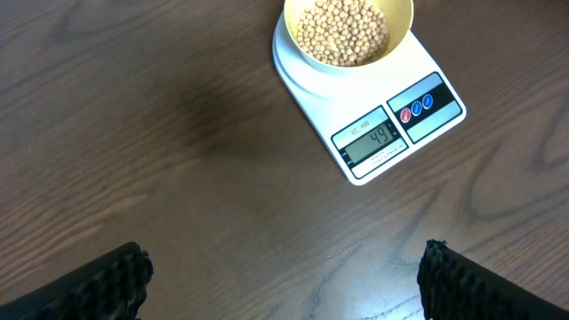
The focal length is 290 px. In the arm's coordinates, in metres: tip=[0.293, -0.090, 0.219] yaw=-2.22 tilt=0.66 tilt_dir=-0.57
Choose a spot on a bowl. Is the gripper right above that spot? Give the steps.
Bowl: pixel (397, 22)
Spot straight below the gripper: (297, 233)
Offset right in the picture ≈ 0.101 m
Offset up in the picture ≈ 0.208 m
Picture right, in the arm's axes = (cos(yaw), sin(yaw)) = (cos(-2.22), sin(-2.22)) = (-0.605, -0.797)
Picture up, in the arm's axes = (-sin(yaw), cos(yaw)) = (0.797, -0.605)
Move = offset right * picture right + offset up * picture up = 0.101 * (-0.605, -0.797) + 0.208 * (0.797, -0.605) = (0.105, -0.206) m
New position = tip + move = (0.293, -0.090) + (0.105, -0.206) = (0.398, -0.296) m
Distance to move = sqrt(0.105^2 + (-0.206)^2) = 0.231 m
Lined up (within 0.02 m)? 0.231 >= 0.02, so no
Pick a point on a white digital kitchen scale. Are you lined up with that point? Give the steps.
White digital kitchen scale: pixel (378, 112)
Spot straight below the gripper: (297, 233)
Offset right in the picture ≈ 0.088 m
Offset up in the picture ≈ 0.129 m
Picture right, in the arm's axes = (cos(yaw), sin(yaw)) = (cos(-2.22), sin(-2.22)) = (-0.605, -0.797)
Picture up, in the arm's axes = (-sin(yaw), cos(yaw)) = (0.797, -0.605)
Move = offset right * picture right + offset up * picture up = 0.088 * (-0.605, -0.797) + 0.129 * (0.797, -0.605) = (0.050, -0.148) m
New position = tip + move = (0.293, -0.090) + (0.050, -0.148) = (0.343, -0.238) m
Distance to move = sqrt(0.050^2 + (-0.148)^2) = 0.156 m
Lined up (within 0.02 m)? 0.156 >= 0.02, so no
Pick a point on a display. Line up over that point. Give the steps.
Display: pixel (378, 137)
Spot straight below the gripper: (297, 233)
Offset right in the picture ≈ 0.087 m
Offset up in the picture ≈ 0.102 m
Picture right, in the arm's axes = (cos(yaw), sin(yaw)) = (cos(-2.22), sin(-2.22)) = (-0.605, -0.797)
Picture up, in the arm's axes = (-sin(yaw), cos(yaw)) = (0.797, -0.605)
Move = offset right * picture right + offset up * picture up = 0.087 * (-0.605, -0.797) + 0.102 * (0.797, -0.605) = (0.029, -0.131) m
New position = tip + move = (0.293, -0.090) + (0.029, -0.131) = (0.322, -0.221) m
Distance to move = sqrt(0.029^2 + (-0.131)^2) = 0.134 m
Lined up before the move (within 0.02 m)? 0.134 >= 0.02, so no
